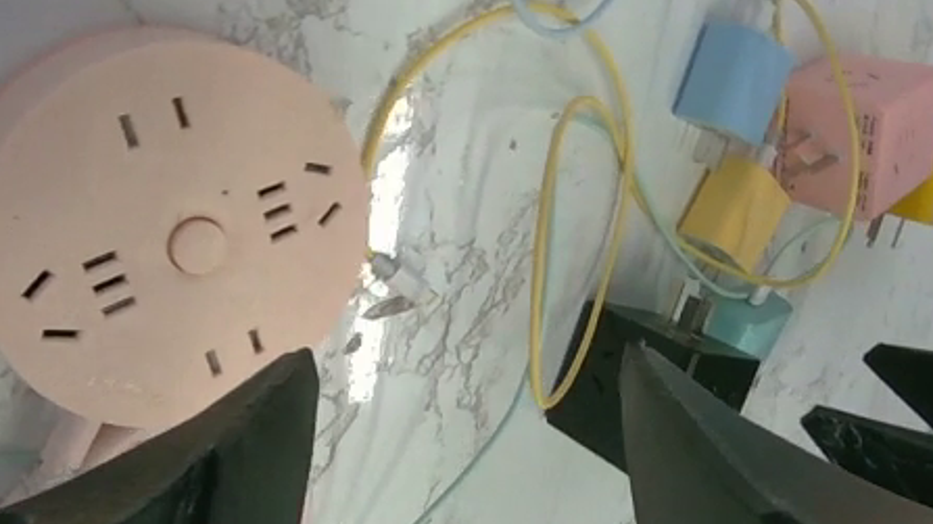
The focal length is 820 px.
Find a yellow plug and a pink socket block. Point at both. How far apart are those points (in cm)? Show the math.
Yellow plug: at (739, 205), depth ≈ 37.0 cm
Pink socket block: at (896, 94), depth ≈ 36.7 cm
Difference in the image plane ≈ 8.6 cm
Depth difference = 37.0 − 36.7 = 0.3 cm
Straight-line distance = √(difference in the image plane² + depth difference²) = √(8.6² + 0.3²) = 8.6 cm
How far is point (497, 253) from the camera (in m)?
0.32
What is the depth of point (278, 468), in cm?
12.3
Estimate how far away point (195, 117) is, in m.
0.19
